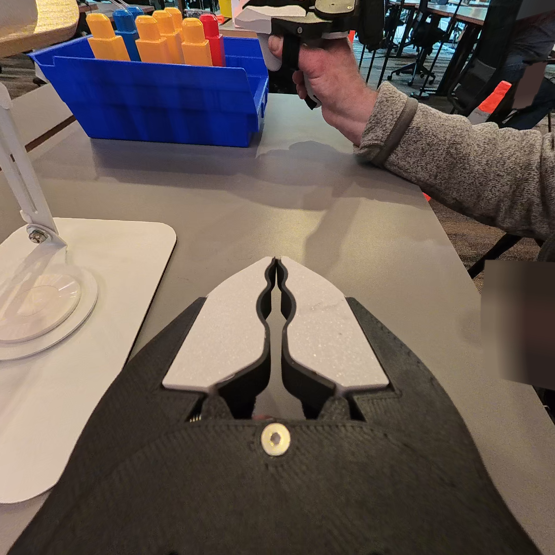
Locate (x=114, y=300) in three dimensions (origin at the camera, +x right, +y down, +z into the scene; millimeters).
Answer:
(-138, 19, 197)

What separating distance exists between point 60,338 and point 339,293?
203mm

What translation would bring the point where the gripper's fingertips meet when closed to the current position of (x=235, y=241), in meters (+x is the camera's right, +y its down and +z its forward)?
(-0.045, -0.029, 0.108)

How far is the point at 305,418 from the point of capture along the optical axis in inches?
6.04

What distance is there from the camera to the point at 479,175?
0.298 metres

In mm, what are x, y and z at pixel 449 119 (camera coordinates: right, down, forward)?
(219, -201, 296)

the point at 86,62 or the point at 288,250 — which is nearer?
the point at 288,250

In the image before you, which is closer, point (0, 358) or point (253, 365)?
point (253, 365)

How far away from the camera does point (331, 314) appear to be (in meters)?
0.086

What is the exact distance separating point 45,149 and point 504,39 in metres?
2.501

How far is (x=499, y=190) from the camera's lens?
11.71 inches

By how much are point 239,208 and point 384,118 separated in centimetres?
22.3

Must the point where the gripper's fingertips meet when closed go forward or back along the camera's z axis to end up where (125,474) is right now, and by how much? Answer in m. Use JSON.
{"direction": "back", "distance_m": 0.099}

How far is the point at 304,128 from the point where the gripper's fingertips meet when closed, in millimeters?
403

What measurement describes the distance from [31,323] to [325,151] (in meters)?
0.416

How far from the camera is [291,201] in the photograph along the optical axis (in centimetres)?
29.9

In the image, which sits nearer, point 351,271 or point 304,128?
point 351,271

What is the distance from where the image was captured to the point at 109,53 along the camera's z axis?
0.322 meters

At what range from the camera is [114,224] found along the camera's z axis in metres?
0.254

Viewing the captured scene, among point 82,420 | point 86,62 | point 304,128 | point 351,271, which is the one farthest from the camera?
point 304,128

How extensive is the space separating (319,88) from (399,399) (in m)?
0.380

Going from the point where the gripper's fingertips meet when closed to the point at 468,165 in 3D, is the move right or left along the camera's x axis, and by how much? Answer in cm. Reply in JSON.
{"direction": "right", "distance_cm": 24.4}

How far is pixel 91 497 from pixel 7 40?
205mm

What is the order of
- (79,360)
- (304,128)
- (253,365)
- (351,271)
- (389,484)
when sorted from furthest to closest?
(304,128) → (351,271) → (79,360) → (253,365) → (389,484)

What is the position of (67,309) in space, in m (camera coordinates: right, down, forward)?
(-0.164, 0.025, 0.182)

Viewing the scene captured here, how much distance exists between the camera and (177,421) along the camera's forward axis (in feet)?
0.181

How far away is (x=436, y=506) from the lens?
4.0 cm
